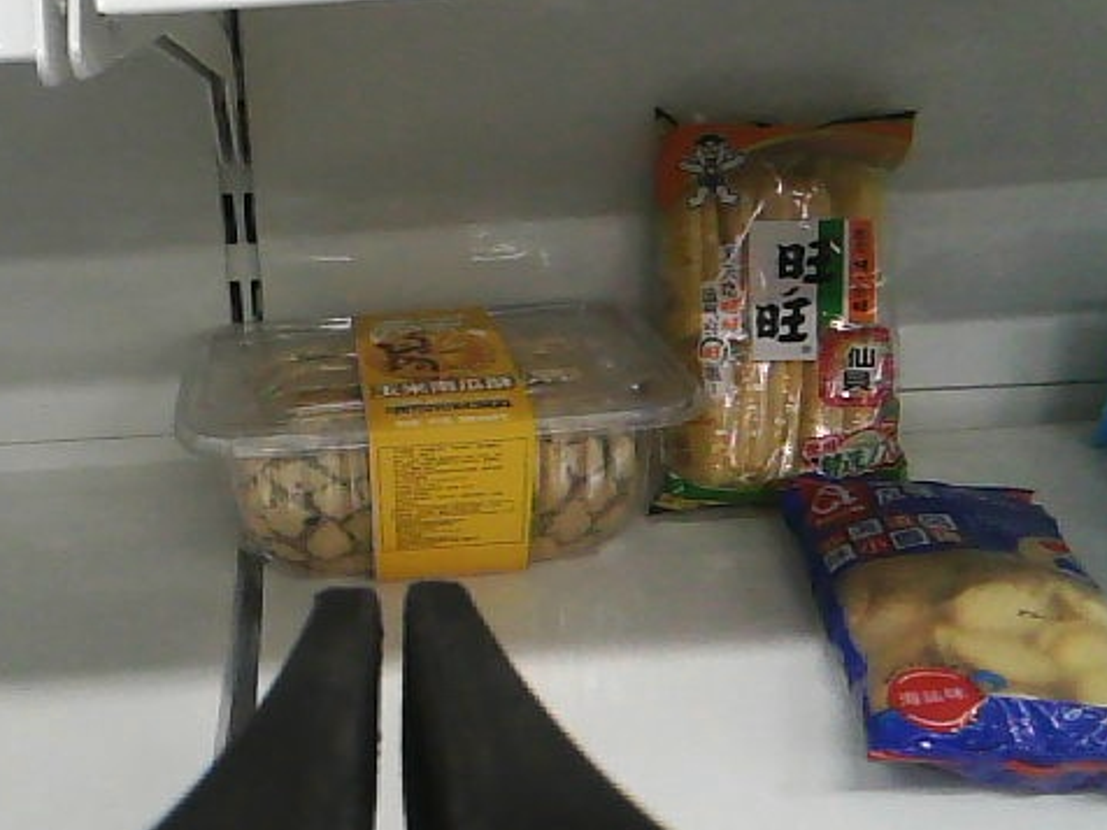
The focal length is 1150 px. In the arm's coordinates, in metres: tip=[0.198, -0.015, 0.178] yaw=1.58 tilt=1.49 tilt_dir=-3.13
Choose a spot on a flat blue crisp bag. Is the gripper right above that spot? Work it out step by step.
Flat blue crisp bag: at (975, 628)
Going straight down, the gripper lands: below the picture
Gap right in the picture ≈ 0.212 m
Gap up in the picture ≈ 0.250 m
Picture right, in the arm's axes = (cos(yaw), sin(yaw)) = (cos(1.58), sin(1.58)) = (-0.009, 1.000)
Picture up, in the arm's axes = (-sin(yaw), cos(yaw)) = (-1.000, -0.009)
Move = gap right × picture right + gap up × picture up = 0.212 × (-0.009, 1.000) + 0.250 × (-1.000, -0.009) = (-0.252, 0.210) m
Goal = tip + move = (0.198, -0.015) + (-0.252, 0.210) = (-0.054, 0.195) m
Distance to move = √((-0.252)² + 0.210²) = 0.328 m
Lined up (within 0.02 m)? 0.328 ≥ 0.02, so no
